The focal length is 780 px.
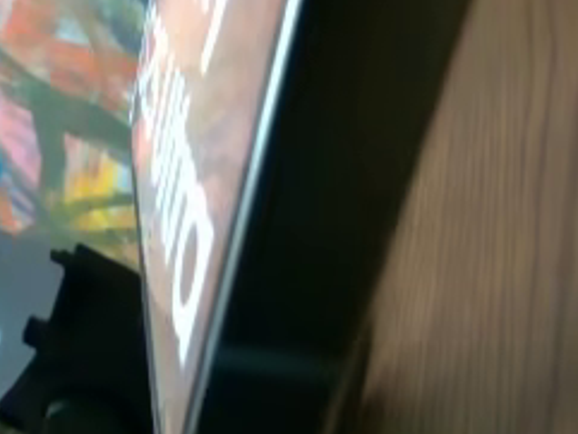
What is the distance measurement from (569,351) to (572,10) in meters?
0.21

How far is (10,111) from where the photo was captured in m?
1.08

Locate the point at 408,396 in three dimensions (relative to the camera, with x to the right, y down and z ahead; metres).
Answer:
(0.056, 0.087, 0.388)

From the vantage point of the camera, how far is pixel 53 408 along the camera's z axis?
315 mm

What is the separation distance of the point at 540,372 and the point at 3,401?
220mm

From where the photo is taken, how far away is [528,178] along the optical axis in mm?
407

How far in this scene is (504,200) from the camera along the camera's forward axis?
0.41 meters

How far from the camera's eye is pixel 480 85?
1.605 ft

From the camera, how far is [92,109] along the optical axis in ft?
3.42

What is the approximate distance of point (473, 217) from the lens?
1.397 feet

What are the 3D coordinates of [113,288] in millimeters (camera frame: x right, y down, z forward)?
(-80, 33, 345)

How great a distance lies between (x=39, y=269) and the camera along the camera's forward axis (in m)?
0.33

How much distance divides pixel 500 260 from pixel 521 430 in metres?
0.09

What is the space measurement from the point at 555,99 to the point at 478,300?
0.381ft

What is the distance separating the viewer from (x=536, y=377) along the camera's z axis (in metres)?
0.33

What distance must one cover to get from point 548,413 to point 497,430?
0.92 inches

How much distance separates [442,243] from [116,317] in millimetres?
186

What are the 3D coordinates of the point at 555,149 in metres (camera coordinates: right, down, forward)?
(0.126, -0.032, 0.403)
